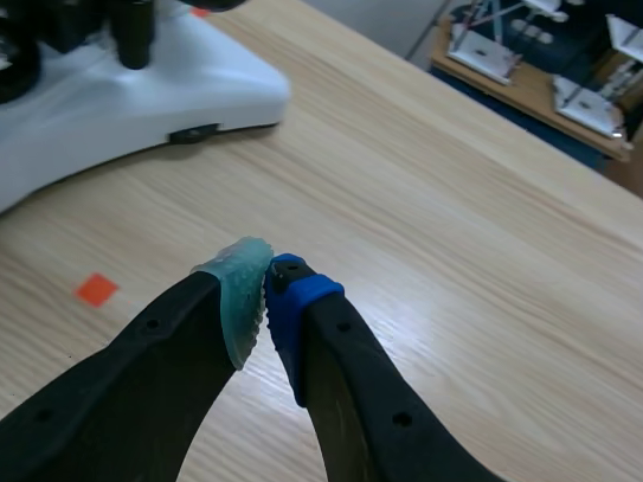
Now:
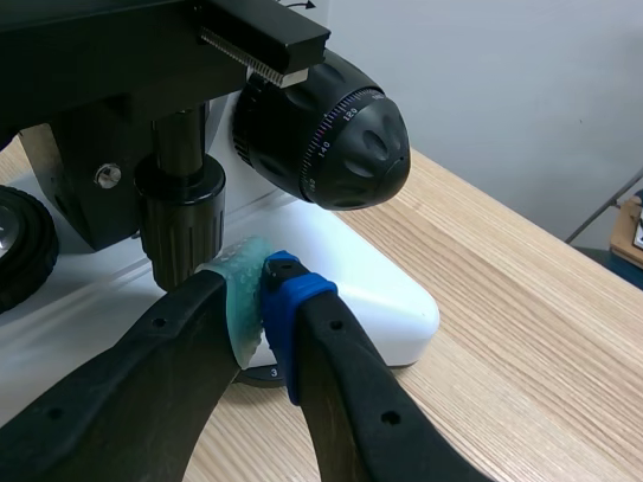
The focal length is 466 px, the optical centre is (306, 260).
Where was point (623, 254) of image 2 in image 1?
[438, 64]
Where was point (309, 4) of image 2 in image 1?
out of view
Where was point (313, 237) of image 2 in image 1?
[201, 40]
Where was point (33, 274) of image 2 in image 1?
[36, 68]
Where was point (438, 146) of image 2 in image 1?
out of view
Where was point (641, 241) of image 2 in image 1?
[452, 52]
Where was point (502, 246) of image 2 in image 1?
[331, 48]
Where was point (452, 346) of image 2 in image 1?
[302, 113]
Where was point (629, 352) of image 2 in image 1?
[411, 107]
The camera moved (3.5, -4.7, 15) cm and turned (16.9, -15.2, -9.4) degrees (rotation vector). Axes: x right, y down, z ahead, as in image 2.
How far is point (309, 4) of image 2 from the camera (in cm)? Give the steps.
In image 1: out of view, so can't triangulate
Estimated depth ≈ 17.1 cm
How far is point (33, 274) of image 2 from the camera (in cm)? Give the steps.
In image 1: (36, 68)
Lens distortion: small
Corrected for the turn = (36, 68) rotated by (-16.9, 15.2, 9.4) degrees = (214, 201)
Shift in x = 214 − 33 = 181 px
Pixels from centre = 214 − 306 = -92 px
Depth = (focal length × move right − pixels from centre × move ahead) ÷ shift = (466 × 3.5 − (-92) × 15) ÷ 181 = (1631 − (-1380)) ÷ 181 = 3011 ÷ 181 = 16.6 cm
